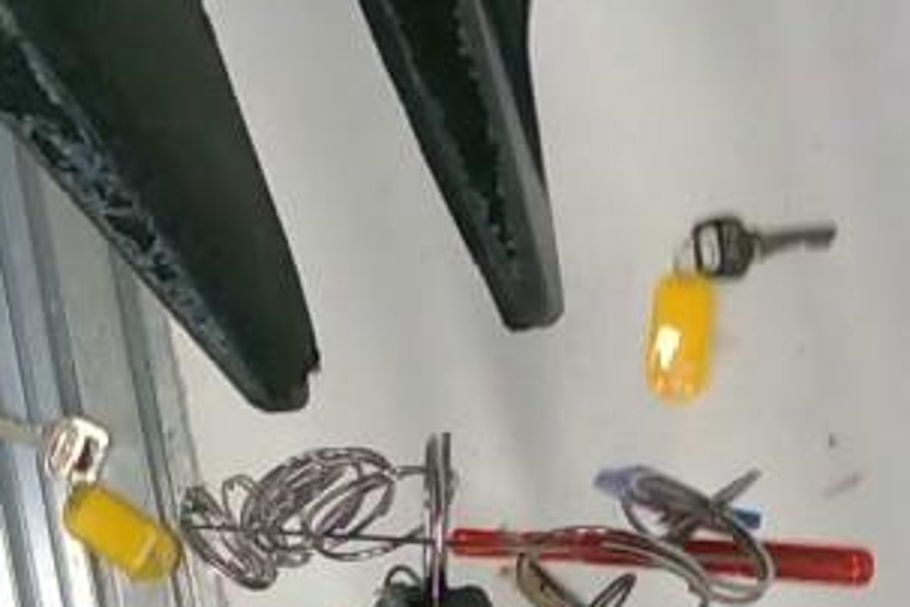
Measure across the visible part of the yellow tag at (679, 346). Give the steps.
Actual size ≈ 4.6 cm
Endpoints: (676, 401), (684, 275)
Apparent size = √((684 - 676)² + (401 - 275)²) = 126 px
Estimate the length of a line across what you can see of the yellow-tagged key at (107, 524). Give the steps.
Actual size ≈ 4.8 cm
Endpoints: (67, 498), (172, 568)
Apparent size = √((172 - 67)² + (568 - 498)²) = 126 px
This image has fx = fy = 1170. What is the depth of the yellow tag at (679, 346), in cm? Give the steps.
Distance from the camera = focal length · actual size / apparent size = 1170 · 4.6 / 126 = 42.7 cm
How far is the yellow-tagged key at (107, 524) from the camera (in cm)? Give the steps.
Distance from the camera = focal length · actual size / apparent size = 1170 · 4.8 / 126 = 44.6 cm
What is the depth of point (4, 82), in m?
0.09
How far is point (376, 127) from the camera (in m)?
0.45
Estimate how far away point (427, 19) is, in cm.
9.1
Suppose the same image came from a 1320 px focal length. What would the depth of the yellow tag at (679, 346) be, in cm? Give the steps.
Distance from the camera = focal length · actual size / apparent size = 1320 · 4.6 / 126 = 48.2 cm
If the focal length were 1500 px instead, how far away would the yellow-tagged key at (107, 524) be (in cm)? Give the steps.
Distance from the camera = focal length · actual size / apparent size = 1500 · 4.8 / 126 = 57.1 cm
